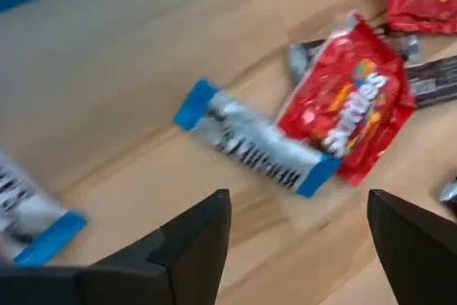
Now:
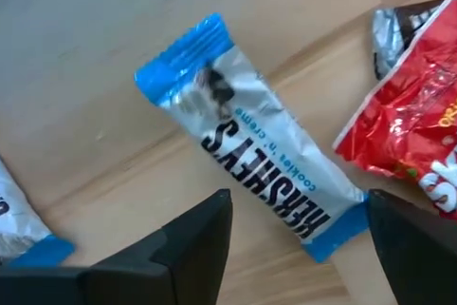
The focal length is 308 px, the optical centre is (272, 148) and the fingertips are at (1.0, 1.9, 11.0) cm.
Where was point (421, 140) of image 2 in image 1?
[322, 118]
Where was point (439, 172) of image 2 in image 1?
[333, 136]
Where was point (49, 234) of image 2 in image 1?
[65, 212]
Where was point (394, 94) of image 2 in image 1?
[305, 94]
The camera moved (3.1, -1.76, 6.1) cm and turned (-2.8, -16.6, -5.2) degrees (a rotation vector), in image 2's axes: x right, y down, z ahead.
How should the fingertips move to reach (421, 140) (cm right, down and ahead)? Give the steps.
Same point in image 1: (322, 118)
Lens distortion: small
Without the rotation = (322, 118) rotated by (2.8, 16.6, 5.2) degrees = (425, 108)
Parallax in y = 108 − 140 = -32 px
Pixels from centre = 108 − 148 = -40 px
Depth = (focal length × move down − pixels from centre × move ahead) / parallax = (308 × (-1.76) − (-40) × 6.1) / (-32) = (-542.08 − (-244)) / (-32) = -298.08 / (-32) = 9.3 cm
Right of the camera = (x − centre x) × depth / focal length = (421 − 272) × 9.3 / 308 = 4.5 cm
Down from the camera = (y − centre y) × depth / focal length = (140 − 148) × 9.3 / 308 = -0.2 cm
From the fingertips = (right, down, depth) − fingertips = (4.5, -0.2, 9.3) − (1.0, 1.9, 11.0) = (3.5, -2.1, -1.7) cm
Is that point where the fingertips would close? no
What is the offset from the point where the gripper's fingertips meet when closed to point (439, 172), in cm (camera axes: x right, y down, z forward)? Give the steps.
Same point in image 1: (333, 136)
Lens distortion: small
Without the rotation = (333, 136) rotated by (2.8, 16.6, 5.2) degrees = (436, 129)
Parallax in y = 129 − 172 = -43 px
Pixels from centre = 129 − 148 = -19 px
Depth = (focal length × move down − pixels from centre × move ahead) / parallax = (308 × (-1.76) − (-19) × 6.1) / (-43) = (-542.08 − (-115.9)) / (-43) = -426.18 / (-43) = 9.9 cm
Right of the camera = (x − centre x) × depth / focal length = (439 − 272) × 9.9 / 308 = 5.4 cm
Down from the camera = (y − centre y) × depth / focal length = (172 − 148) × 9.9 / 308 = 0.8 cm
From the fingertips = (right, down, depth) − fingertips = (5.4, 0.8, 9.9) − (1.0, 1.9, 11.0) = (4.4, -1.1, -1.1) cm
Is that point where the fingertips would close? maybe
